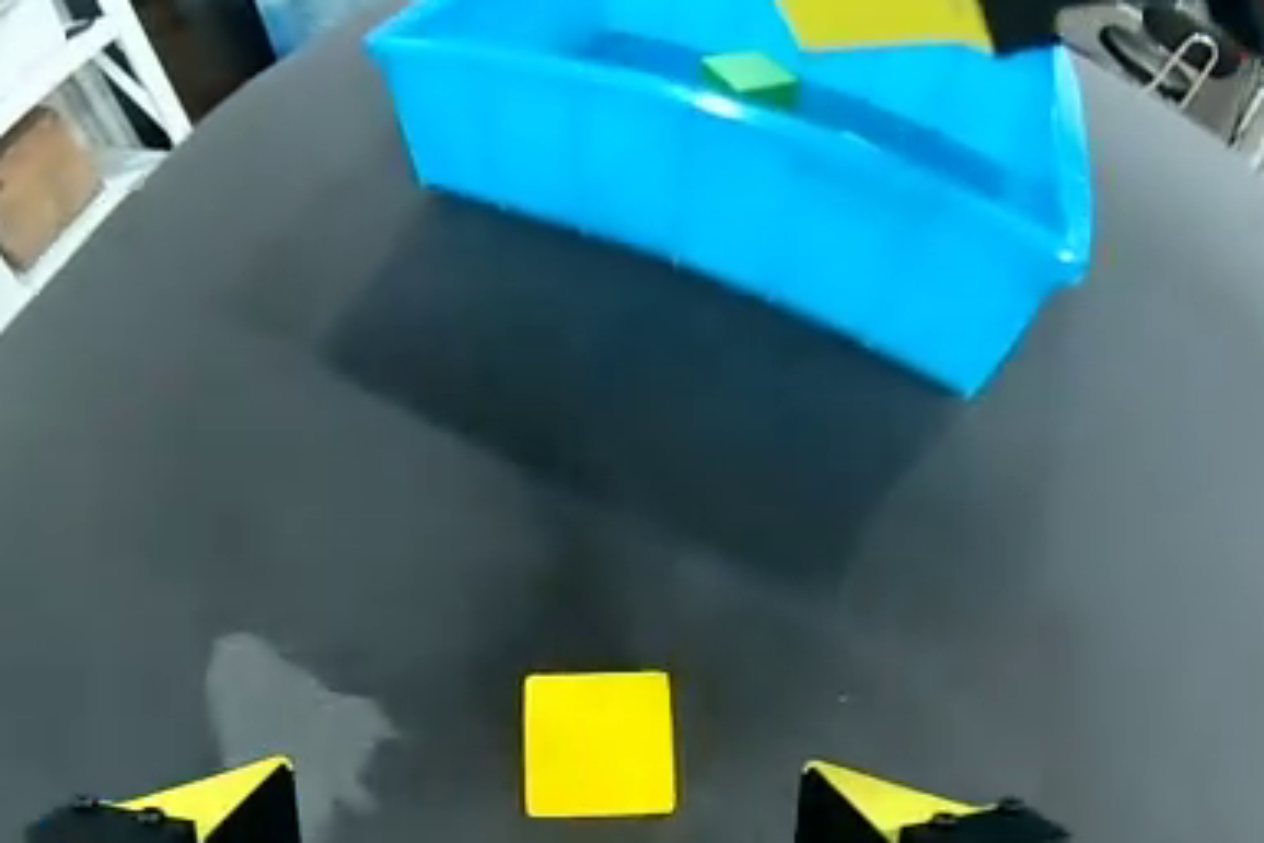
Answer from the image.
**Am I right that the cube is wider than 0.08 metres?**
No.

